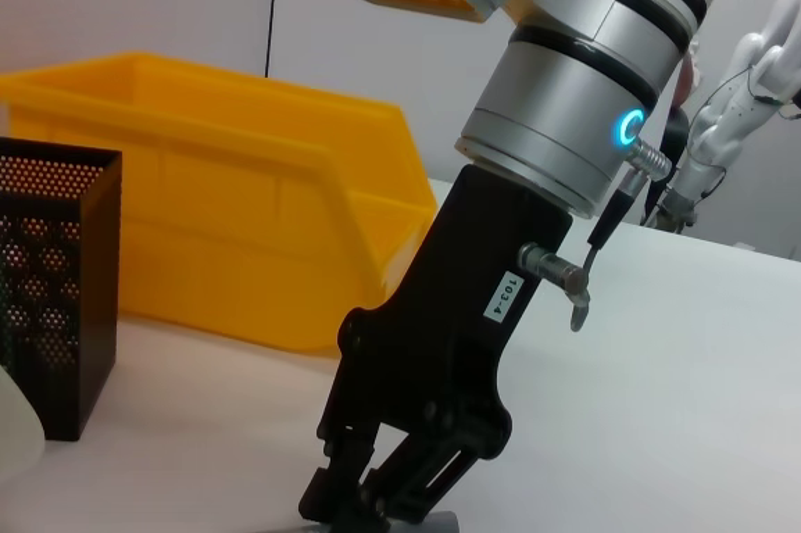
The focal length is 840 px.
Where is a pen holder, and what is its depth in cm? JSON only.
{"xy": [50, 286], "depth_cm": 33.7}
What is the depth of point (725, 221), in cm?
244.7
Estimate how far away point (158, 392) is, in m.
0.408
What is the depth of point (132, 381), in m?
0.414
